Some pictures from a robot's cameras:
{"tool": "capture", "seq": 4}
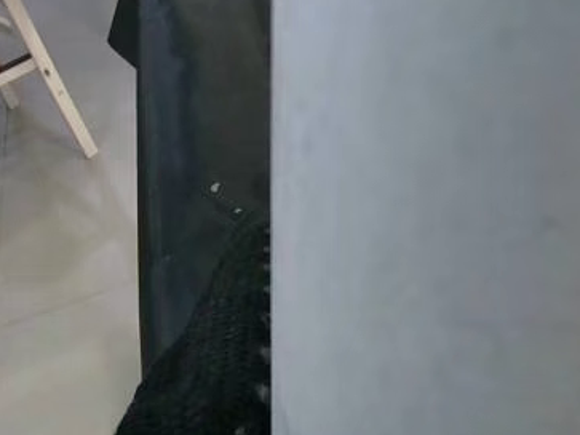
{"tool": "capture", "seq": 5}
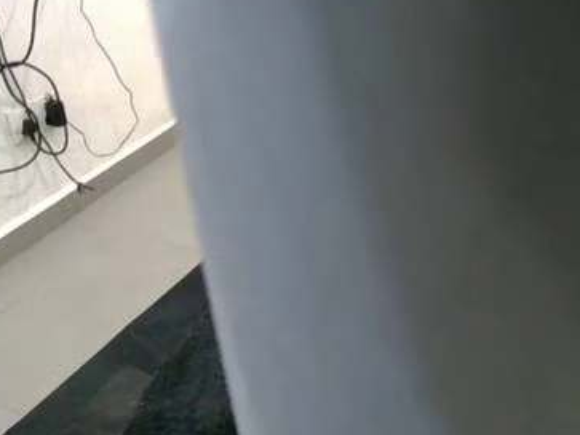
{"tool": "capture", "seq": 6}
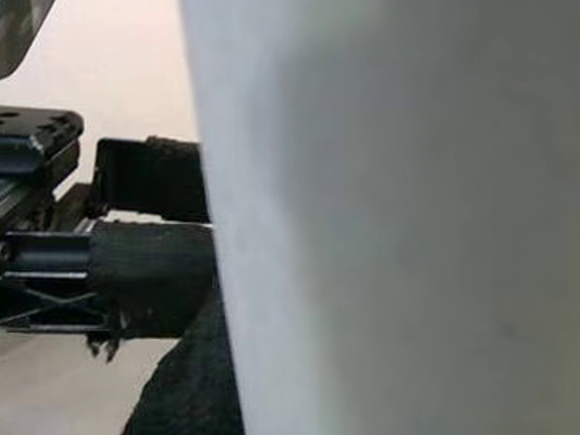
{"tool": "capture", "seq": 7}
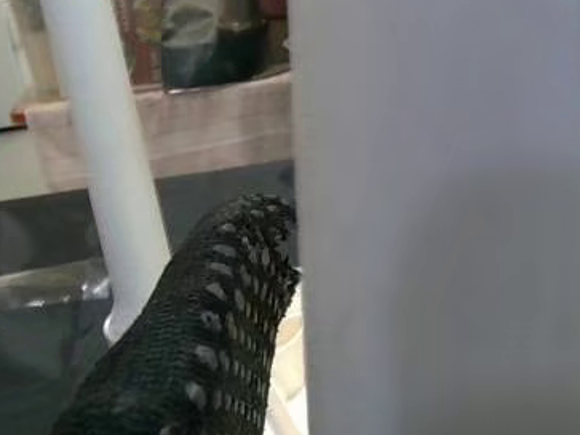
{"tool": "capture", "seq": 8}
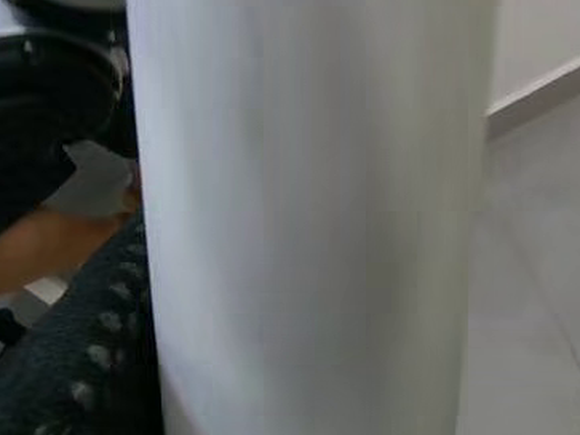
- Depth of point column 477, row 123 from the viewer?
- about 6.6cm
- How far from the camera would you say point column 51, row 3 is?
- about 21.8cm
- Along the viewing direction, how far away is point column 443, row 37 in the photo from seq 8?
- about 5.9cm
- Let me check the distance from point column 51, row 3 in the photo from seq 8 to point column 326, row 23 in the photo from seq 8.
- about 19.0cm
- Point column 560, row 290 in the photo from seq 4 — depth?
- about 4.7cm
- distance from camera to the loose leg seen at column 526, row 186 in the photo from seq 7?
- about 5.2cm
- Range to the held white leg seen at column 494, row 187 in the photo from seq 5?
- about 4.7cm
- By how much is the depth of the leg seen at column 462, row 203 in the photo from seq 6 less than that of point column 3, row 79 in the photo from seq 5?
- 125.2cm
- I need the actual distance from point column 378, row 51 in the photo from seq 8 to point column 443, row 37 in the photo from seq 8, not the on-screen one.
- about 0.7cm
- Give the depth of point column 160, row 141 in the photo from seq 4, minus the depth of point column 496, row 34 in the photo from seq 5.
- 27.9cm
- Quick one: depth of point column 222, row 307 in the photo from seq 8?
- about 6.1cm
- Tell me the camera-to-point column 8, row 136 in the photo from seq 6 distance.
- about 16.3cm
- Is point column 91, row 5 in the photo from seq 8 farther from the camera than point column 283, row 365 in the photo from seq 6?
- yes
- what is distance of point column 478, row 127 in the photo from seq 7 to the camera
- about 5.1cm
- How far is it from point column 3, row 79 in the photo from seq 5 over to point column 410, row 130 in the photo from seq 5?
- about 139.8cm
